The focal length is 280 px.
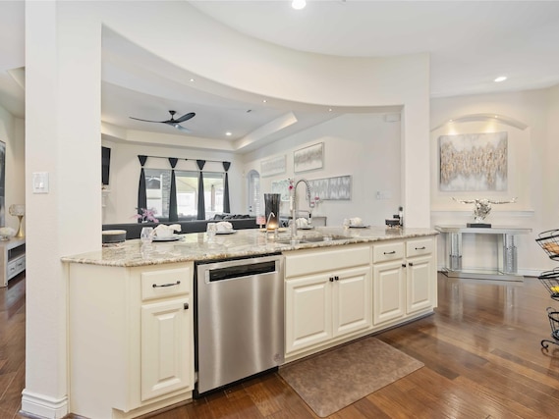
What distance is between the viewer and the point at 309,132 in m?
6.14

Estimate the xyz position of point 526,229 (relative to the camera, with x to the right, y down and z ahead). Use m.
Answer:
(3.54, 0.28, 4.10)

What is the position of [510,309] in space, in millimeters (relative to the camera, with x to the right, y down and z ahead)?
(2459, 1068, 3039)

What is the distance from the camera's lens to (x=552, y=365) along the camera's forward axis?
6.53 ft

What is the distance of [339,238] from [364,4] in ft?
6.84

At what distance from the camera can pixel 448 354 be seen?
215 cm

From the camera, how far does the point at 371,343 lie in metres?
2.34

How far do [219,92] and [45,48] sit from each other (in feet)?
5.06

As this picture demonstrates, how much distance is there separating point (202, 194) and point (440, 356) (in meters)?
7.60

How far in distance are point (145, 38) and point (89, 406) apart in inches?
97.1

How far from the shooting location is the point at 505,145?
4.51 metres

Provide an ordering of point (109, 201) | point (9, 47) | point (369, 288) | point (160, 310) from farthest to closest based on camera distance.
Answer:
point (109, 201)
point (9, 47)
point (369, 288)
point (160, 310)

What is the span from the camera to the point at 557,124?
13.8ft

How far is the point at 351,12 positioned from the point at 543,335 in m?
3.31

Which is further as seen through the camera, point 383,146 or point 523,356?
point 383,146

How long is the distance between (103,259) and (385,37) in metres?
3.28

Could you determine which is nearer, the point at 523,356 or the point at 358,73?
the point at 523,356

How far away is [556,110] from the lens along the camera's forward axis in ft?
13.9

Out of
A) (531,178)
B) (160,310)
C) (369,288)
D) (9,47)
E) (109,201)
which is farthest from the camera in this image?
(109,201)

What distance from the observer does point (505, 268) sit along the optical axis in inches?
169

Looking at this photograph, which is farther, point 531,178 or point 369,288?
point 531,178

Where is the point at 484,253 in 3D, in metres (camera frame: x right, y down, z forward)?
(3.28, 0.71, 4.55)

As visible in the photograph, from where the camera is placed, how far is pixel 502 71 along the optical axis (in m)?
3.79
